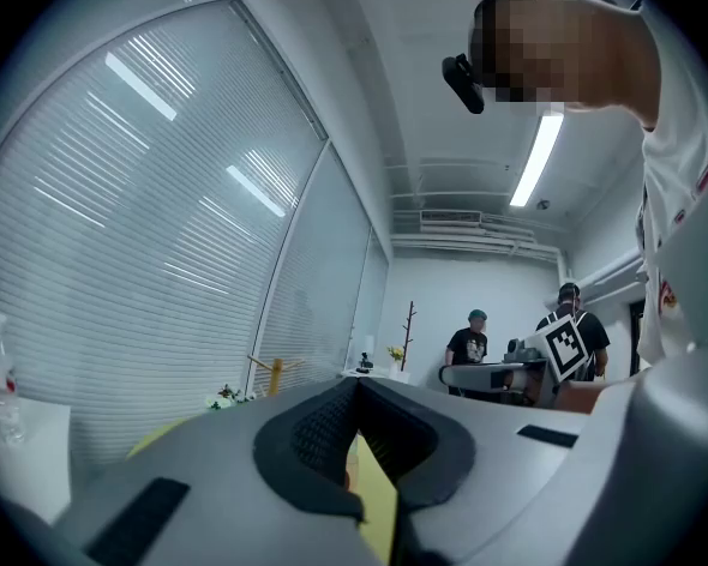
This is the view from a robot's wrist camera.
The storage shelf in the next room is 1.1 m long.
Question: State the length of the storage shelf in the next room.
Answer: The storage shelf in the next room is 1.1 m long.

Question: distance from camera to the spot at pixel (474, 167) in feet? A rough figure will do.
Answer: 6 ft

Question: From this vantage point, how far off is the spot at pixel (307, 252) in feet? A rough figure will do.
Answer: 3 ft

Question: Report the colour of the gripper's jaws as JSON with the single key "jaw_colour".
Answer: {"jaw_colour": "black"}

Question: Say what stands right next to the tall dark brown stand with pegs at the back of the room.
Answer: yellow flowers

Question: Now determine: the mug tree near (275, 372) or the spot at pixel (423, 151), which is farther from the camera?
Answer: The spot at pixel (423, 151)

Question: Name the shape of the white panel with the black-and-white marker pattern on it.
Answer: square

